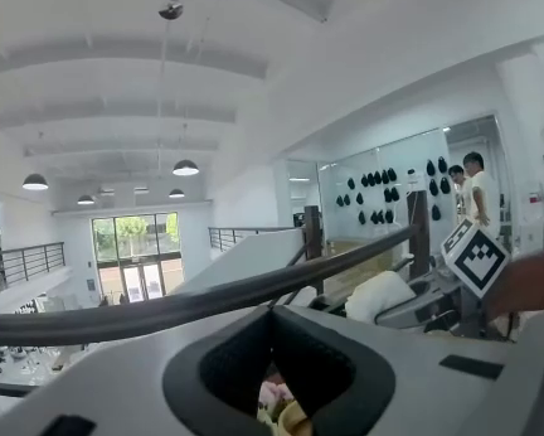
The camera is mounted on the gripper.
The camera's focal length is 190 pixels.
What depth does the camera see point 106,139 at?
The camera is 363 centimeters from point 106,139.
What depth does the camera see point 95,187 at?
The camera is 456 centimeters from point 95,187.
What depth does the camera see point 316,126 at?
The camera is 218 centimeters from point 316,126.
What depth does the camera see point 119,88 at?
The camera is 244 centimeters from point 119,88.
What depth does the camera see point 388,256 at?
The camera is 331 centimeters from point 388,256.
